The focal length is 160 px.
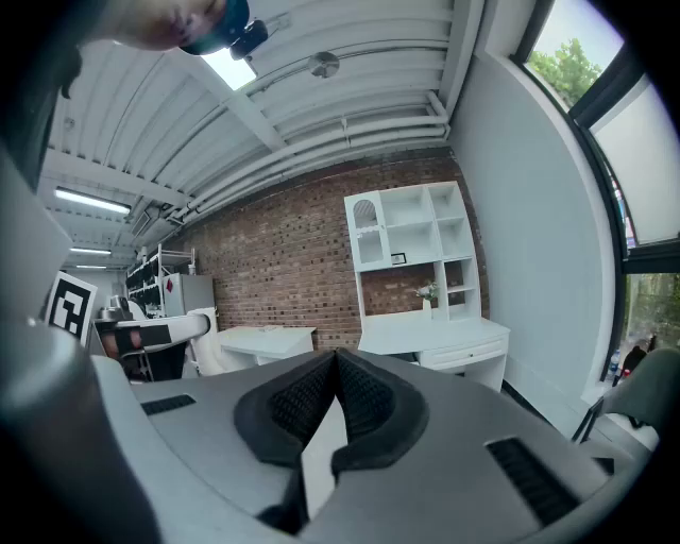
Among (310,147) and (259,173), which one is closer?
(310,147)

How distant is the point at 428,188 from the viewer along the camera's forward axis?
116.9 centimetres

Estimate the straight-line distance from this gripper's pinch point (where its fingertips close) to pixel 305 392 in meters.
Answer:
0.04

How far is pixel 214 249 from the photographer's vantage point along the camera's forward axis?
2053 mm

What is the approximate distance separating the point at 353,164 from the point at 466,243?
55.73 inches

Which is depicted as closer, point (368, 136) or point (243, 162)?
point (368, 136)

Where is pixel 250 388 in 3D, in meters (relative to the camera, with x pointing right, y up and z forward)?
(-0.034, -0.047, 0.049)

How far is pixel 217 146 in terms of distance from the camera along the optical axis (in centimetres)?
134.7

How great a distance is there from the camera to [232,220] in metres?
1.98

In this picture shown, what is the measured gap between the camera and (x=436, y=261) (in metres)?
1.23

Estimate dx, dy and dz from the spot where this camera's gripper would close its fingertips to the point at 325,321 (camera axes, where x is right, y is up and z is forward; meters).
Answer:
(-0.122, -0.508, 1.518)

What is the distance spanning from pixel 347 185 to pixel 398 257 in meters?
0.94

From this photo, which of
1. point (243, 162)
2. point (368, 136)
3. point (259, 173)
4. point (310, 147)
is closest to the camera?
point (368, 136)

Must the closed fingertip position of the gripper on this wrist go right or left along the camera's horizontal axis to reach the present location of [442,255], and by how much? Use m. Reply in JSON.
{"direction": "right", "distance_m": 0.822}

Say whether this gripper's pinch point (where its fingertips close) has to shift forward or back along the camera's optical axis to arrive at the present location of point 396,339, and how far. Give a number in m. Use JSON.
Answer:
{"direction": "forward", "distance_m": 0.902}

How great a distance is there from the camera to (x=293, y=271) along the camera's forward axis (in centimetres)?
172.9

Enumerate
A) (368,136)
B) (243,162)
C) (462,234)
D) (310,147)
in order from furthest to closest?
(243,162)
(310,147)
(368,136)
(462,234)

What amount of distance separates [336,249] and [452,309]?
126.6cm

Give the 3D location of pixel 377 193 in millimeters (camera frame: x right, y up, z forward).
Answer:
(327, 609, 1232)

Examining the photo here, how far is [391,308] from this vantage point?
1477 millimetres

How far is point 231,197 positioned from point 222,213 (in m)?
0.43

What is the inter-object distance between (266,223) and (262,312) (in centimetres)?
109.1

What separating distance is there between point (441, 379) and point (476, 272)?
1.44 meters

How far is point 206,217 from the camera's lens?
213.3 cm

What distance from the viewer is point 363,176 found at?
158.7 centimetres

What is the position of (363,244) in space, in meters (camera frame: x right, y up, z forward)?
(0.208, 0.184, 1.269)

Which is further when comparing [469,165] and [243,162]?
[243,162]
